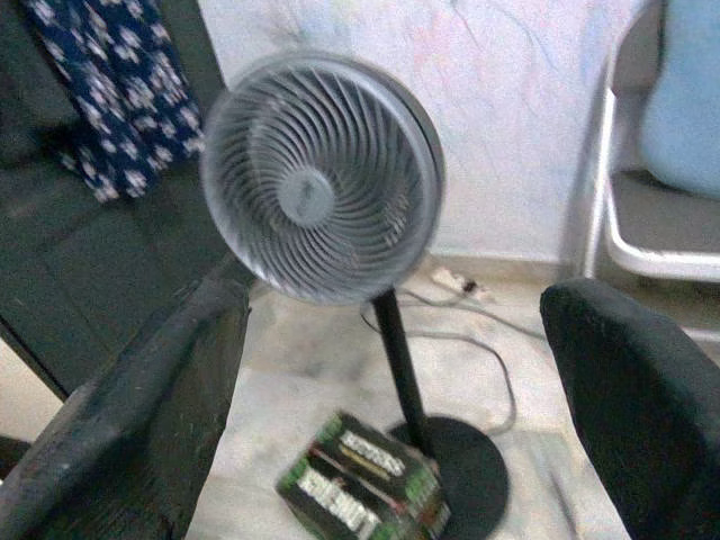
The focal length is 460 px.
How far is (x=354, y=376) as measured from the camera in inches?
42.50

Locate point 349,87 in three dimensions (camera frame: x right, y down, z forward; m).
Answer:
(-0.008, -0.160, 0.406)

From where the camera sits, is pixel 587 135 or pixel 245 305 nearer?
pixel 245 305

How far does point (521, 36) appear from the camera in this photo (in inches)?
36.79

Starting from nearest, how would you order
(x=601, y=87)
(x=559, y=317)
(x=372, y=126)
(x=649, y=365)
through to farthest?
(x=649, y=365)
(x=559, y=317)
(x=372, y=126)
(x=601, y=87)

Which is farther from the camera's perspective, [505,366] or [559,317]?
[505,366]

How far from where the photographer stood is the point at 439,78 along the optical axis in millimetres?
1040

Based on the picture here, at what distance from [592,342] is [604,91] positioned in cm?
99.6

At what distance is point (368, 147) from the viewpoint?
0.429 metres

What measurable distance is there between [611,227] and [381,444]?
21.03 inches

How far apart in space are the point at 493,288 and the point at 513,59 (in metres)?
0.563

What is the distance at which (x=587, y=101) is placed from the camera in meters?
0.955

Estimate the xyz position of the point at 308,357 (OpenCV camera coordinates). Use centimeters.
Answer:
(-12.5, 22.8, 115.9)

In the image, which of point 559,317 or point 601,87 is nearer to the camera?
point 559,317

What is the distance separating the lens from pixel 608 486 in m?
0.079

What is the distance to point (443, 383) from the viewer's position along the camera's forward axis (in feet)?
3.339

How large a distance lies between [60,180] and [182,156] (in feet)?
0.843

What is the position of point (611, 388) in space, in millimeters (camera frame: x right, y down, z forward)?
(42, 20, 76)

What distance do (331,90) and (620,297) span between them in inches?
14.75

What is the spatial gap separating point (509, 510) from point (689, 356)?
85.7 centimetres

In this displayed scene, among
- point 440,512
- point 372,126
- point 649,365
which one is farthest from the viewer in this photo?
point 440,512

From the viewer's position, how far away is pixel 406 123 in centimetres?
40.3

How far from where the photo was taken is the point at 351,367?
1105 millimetres
